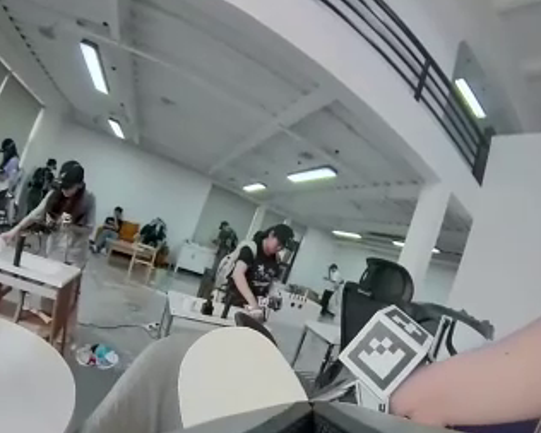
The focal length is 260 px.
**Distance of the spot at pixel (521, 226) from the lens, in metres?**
2.132 m

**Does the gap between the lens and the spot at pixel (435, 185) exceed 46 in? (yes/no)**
yes

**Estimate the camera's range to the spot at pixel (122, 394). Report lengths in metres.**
0.361 m

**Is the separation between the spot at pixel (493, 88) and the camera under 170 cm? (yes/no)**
no

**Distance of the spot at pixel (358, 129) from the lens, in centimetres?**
285.2 cm

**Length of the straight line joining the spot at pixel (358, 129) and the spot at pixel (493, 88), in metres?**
2.608 m

